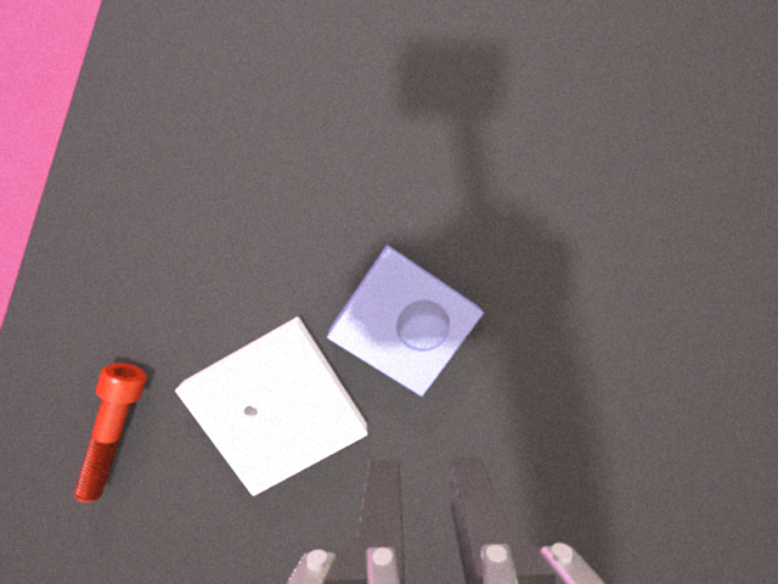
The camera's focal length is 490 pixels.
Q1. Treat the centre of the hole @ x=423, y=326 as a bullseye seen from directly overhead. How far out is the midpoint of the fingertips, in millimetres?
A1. 18

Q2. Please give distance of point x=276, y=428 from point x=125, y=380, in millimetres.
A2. 92

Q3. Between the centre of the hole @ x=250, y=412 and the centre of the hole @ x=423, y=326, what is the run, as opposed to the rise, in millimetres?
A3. 119

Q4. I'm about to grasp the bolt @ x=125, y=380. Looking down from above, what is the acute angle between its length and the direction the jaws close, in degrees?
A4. 67

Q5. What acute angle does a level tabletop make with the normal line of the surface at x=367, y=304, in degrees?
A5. 90

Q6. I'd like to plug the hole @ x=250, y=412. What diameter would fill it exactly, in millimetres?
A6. 10

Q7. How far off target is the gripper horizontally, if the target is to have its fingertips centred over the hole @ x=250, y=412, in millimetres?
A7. 101

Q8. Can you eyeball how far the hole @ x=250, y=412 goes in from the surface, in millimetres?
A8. 13

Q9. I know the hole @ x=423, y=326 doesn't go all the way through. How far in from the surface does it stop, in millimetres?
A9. 4

